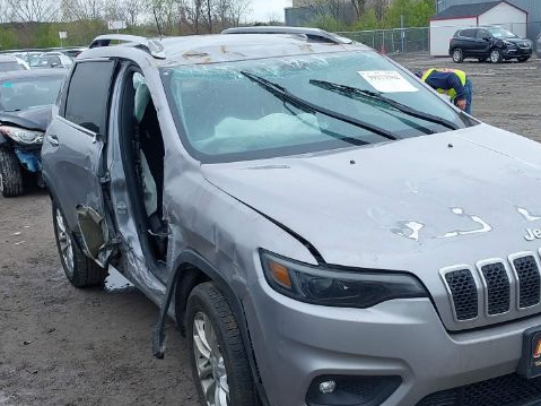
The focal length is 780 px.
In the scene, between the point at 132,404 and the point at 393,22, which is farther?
the point at 393,22

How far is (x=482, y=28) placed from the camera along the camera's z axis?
3408cm

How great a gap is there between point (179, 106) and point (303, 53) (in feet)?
3.26

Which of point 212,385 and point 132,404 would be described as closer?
point 212,385

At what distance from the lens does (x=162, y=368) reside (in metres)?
4.87

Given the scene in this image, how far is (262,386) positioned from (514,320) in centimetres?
106

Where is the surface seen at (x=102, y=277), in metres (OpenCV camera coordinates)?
(-1.37, 0.61, 6.48)

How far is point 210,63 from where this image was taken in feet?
15.2

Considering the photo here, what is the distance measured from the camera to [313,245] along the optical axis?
3.04m

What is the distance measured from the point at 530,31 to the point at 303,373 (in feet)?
151

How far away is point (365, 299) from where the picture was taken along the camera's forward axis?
2947 millimetres

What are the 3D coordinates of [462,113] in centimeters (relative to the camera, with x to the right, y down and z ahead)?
(117, -54, 478)

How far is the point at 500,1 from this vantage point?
46338 millimetres

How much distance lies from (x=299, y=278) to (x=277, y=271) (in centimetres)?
11

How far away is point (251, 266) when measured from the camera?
315 cm

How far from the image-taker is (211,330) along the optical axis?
11.8ft

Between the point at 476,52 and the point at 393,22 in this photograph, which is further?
the point at 393,22

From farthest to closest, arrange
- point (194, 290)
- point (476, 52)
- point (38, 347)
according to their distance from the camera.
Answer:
point (476, 52), point (38, 347), point (194, 290)

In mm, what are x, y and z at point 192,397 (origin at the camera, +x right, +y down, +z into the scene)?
(-444, 1106, 4426)

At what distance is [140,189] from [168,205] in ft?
2.90

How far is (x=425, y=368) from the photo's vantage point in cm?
290

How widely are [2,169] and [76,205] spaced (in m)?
5.50

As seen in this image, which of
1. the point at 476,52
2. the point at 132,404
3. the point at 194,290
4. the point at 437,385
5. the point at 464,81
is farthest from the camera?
the point at 476,52
